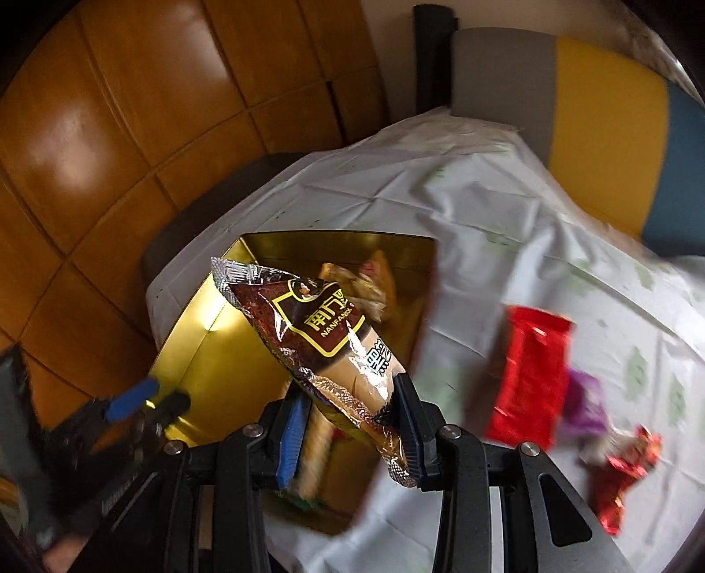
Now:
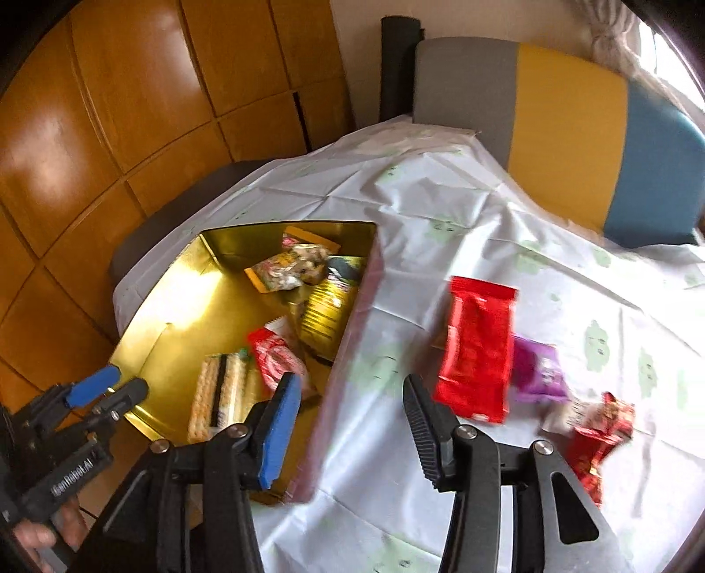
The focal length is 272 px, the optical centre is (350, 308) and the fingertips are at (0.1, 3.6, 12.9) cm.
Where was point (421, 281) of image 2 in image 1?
[478, 302]
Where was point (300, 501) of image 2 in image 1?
[354, 524]
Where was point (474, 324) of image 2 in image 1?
[531, 357]
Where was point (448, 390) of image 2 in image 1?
[503, 422]
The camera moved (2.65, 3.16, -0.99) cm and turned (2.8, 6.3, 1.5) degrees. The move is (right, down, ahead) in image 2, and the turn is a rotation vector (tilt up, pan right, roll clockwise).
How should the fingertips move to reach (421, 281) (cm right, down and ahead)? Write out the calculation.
In image 1: (478, 302)
Lens distortion: small
Without the rotation = (478, 302) rotated by (-2.8, -6.3, -1.5) degrees = (443, 312)
Disparity in y = 312 - 281 = 31 px
Pixels from centre = 312 - 308 = 4 px
Depth = (focal length · move down - pixels from centre · move ahead) / disparity = (272 · 3.16 - 4 · (-0.99)) / 31 = (859.52 - (-3.96)) / 31 = 863.48 / 31 = 27.9 cm
Right of the camera ≈ 7.6 cm
Down from the camera ≈ -2.8 cm
From the fingertips = (right, down, depth) - fingertips = (7.6, -2.8, 27.9) - (0.1, 3.6, 12.9) = (7.5, -6.4, 15.0) cm
Is that point where the fingertips would close? no
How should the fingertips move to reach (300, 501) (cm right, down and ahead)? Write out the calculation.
In image 1: (354, 524)
Lens distortion: too large to triangulate
Estimated depth ≈ 14.5 cm
Right of the camera ≈ -3.3 cm
Down from the camera ≈ 12.8 cm
From the fingertips = (right, down, depth) - fingertips = (-3.3, 12.8, 14.5) - (0.1, 3.6, 12.9) = (-3.4, 9.2, 1.6) cm
Is that point where the fingertips would close? no
